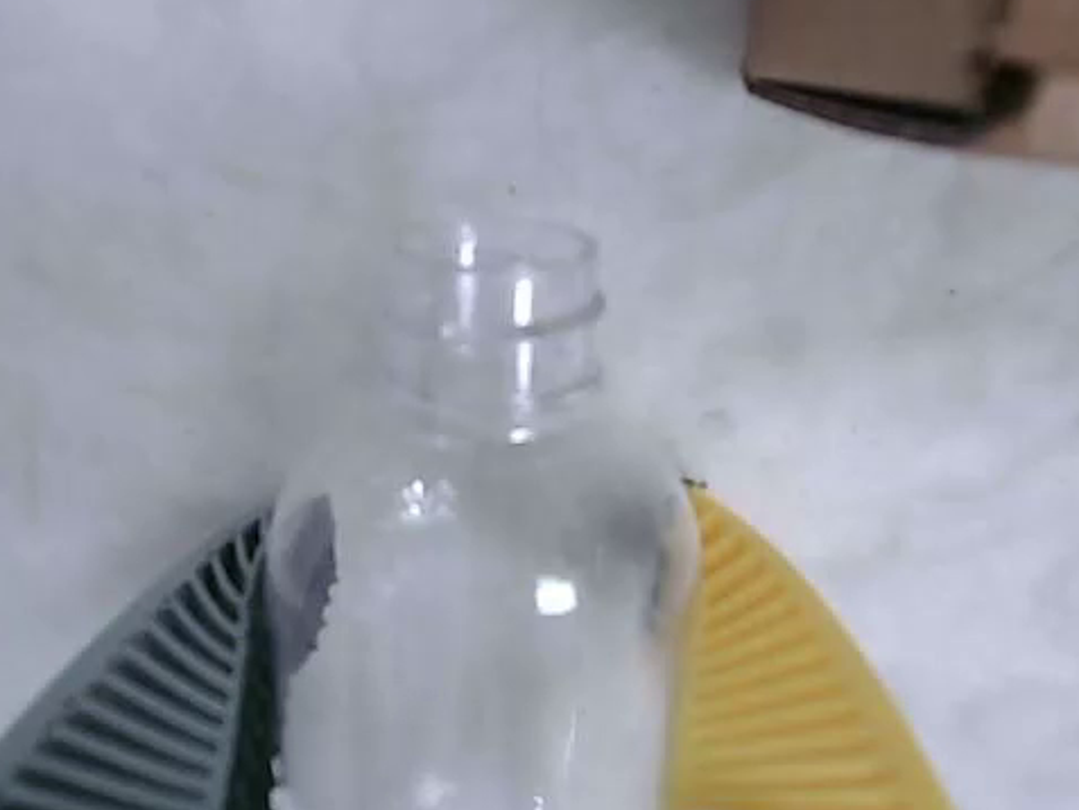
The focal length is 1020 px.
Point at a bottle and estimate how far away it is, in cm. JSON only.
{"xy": [480, 548], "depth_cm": 12.6}
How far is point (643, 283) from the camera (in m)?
0.117
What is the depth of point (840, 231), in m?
0.115
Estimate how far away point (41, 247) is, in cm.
11.7
